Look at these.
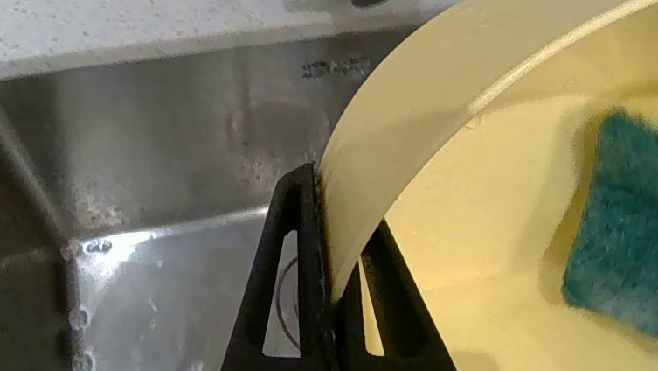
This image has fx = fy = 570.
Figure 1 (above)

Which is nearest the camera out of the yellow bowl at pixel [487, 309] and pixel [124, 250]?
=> the yellow bowl at pixel [487, 309]
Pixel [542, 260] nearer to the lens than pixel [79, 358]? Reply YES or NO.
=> YES
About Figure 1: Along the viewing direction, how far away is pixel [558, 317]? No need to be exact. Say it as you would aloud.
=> one hundred sixty-nine millimetres
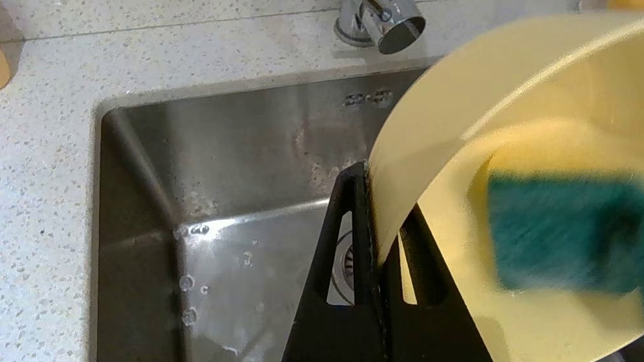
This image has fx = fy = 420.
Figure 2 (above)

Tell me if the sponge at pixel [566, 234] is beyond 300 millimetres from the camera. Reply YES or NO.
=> NO
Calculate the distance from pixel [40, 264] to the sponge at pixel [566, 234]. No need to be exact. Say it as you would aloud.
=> three hundred nineteen millimetres
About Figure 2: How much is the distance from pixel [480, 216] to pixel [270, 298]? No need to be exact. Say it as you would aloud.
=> three hundred seventy millimetres
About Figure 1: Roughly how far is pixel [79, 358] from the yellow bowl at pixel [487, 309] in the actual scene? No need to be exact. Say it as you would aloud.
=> three hundred eighty-five millimetres
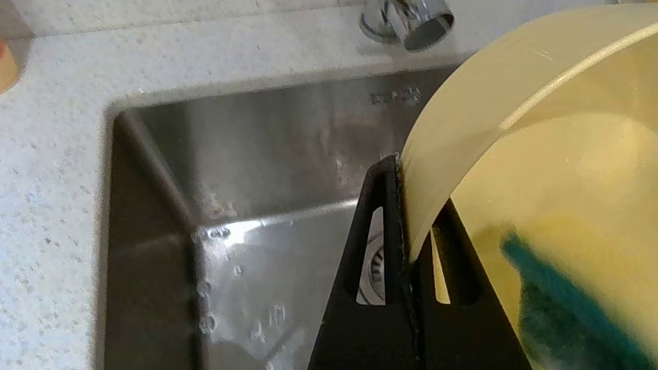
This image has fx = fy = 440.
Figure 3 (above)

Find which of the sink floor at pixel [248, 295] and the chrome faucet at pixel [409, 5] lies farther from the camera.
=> the sink floor
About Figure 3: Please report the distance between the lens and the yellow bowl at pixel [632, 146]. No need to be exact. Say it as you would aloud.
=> one hundred forty-eight millimetres
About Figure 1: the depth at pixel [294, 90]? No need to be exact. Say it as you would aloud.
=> four hundred forty-two millimetres
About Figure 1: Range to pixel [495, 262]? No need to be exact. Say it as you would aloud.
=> one hundred seventy-six millimetres
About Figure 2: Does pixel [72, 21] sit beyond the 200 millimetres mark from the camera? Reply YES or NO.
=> YES
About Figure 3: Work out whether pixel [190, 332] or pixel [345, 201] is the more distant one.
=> pixel [345, 201]
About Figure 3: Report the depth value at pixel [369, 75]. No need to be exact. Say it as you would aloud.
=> four hundred nineteen millimetres
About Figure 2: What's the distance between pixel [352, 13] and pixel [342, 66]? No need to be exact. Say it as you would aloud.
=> fifty-one millimetres
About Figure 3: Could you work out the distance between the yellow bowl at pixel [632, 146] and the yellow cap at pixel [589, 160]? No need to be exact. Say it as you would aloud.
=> fourteen millimetres
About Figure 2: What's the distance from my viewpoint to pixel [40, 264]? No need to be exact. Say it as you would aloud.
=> two hundred ninety-one millimetres
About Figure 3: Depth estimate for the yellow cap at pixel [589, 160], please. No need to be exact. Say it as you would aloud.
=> one hundred fifty-five millimetres
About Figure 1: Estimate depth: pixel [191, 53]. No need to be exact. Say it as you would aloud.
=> three hundred eighty-five millimetres
